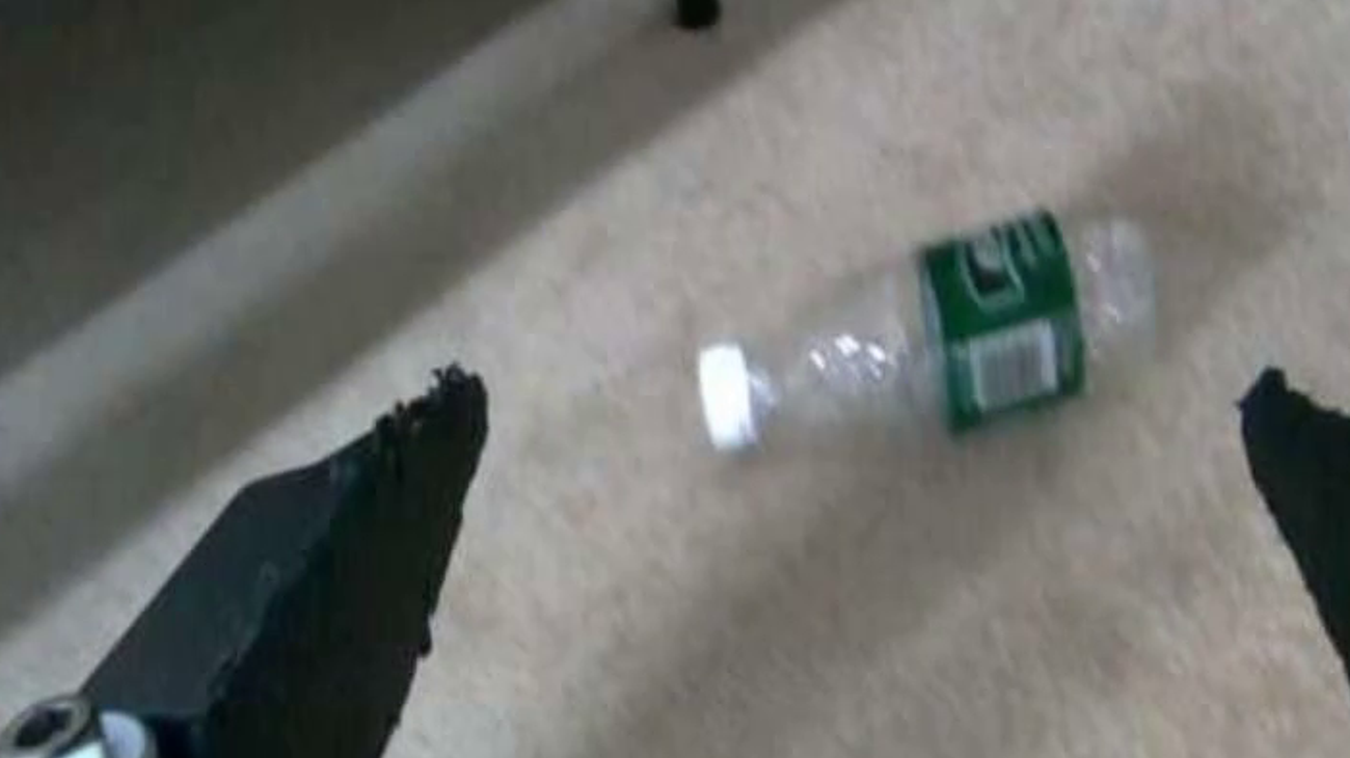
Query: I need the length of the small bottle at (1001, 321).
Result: 0.181 m
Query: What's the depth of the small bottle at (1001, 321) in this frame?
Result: 0.357 m
